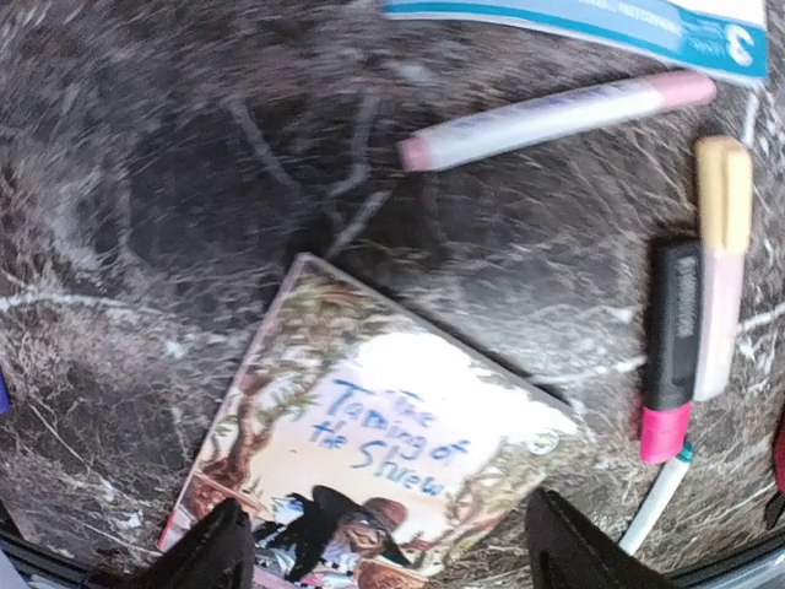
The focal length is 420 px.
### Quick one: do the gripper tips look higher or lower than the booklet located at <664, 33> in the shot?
Lower.

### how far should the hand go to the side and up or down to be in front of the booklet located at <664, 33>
Right: 9.9 centimetres; up: 13.0 centimetres.

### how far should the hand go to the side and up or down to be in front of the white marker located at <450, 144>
Right: 1.8 centimetres; up: 8.0 centimetres.

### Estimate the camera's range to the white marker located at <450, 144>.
12.2 centimetres.

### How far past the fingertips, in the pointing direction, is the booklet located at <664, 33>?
7.5 centimetres.

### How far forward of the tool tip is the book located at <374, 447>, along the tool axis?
6.0 centimetres.

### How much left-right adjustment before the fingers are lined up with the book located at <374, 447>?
Left: 0.6 centimetres.

